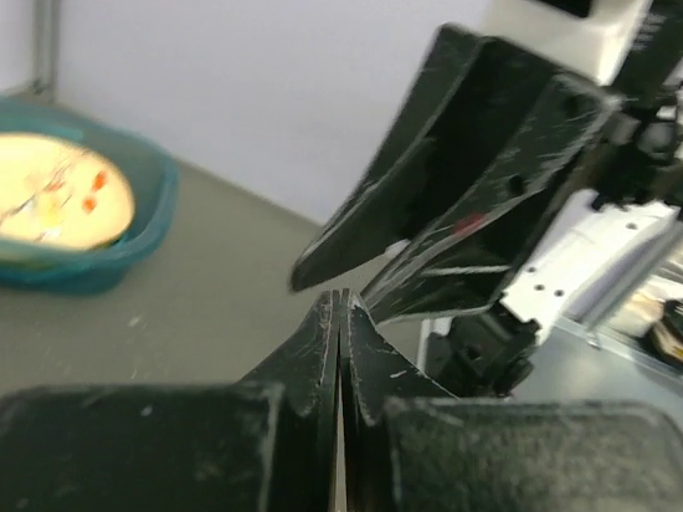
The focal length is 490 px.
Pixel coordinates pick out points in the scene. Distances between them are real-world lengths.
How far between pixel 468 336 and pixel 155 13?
2.126 ft

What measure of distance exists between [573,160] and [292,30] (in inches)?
23.94

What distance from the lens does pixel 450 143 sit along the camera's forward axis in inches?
7.84

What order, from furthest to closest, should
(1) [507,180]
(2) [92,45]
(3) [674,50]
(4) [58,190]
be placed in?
(2) [92,45] → (4) [58,190] → (3) [674,50] → (1) [507,180]

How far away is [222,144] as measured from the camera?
2.631 feet

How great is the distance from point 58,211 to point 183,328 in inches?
7.54

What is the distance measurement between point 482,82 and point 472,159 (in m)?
0.03

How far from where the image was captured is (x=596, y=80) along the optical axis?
18.3 centimetres

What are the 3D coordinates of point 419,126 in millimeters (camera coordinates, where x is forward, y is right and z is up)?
(192, 31, 52)

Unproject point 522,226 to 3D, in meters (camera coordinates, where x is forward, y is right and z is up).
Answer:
(0.192, 0.072, 0.012)

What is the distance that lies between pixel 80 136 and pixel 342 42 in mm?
372

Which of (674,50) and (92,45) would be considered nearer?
(674,50)

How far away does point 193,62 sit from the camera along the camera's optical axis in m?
0.74

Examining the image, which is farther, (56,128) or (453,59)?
(56,128)

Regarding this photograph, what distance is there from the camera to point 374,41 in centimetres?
67.0

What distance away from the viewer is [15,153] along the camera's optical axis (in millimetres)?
547

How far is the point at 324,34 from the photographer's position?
67.8cm

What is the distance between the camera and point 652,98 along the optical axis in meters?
0.23

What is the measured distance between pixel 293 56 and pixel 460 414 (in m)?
0.74

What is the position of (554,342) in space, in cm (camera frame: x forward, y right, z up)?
(76.5, 33.4, -13.5)

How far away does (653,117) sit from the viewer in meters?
0.26

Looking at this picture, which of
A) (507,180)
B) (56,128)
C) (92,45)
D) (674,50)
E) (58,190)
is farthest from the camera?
(92,45)

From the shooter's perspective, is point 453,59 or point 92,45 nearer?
point 453,59
